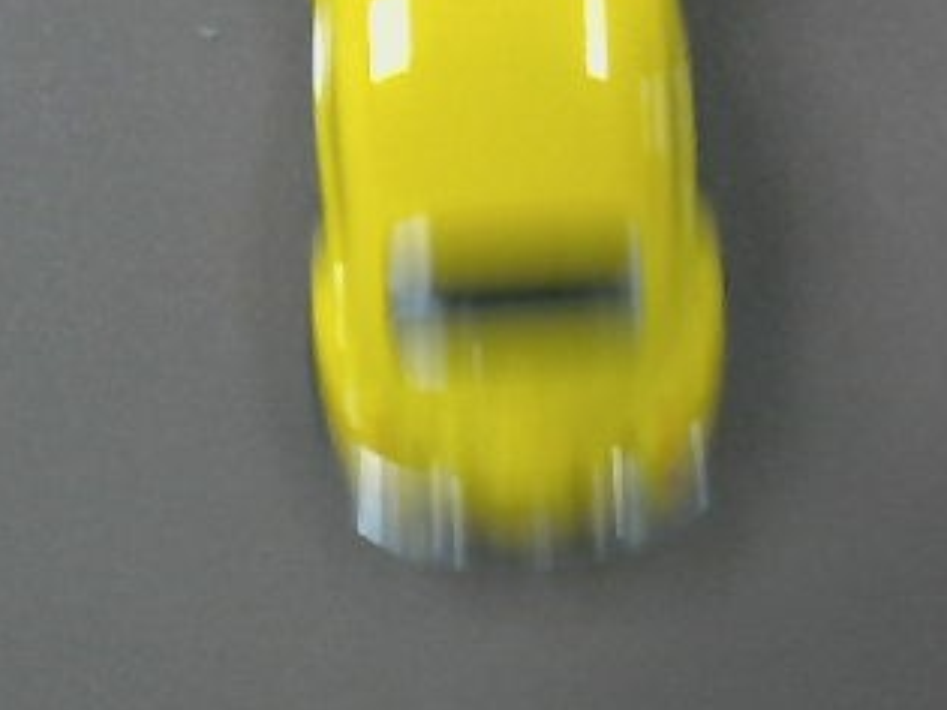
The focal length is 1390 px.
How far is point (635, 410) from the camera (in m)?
0.15
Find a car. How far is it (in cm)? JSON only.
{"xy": [509, 221], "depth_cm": 14.9}
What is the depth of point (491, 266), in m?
0.15
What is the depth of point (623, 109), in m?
0.15
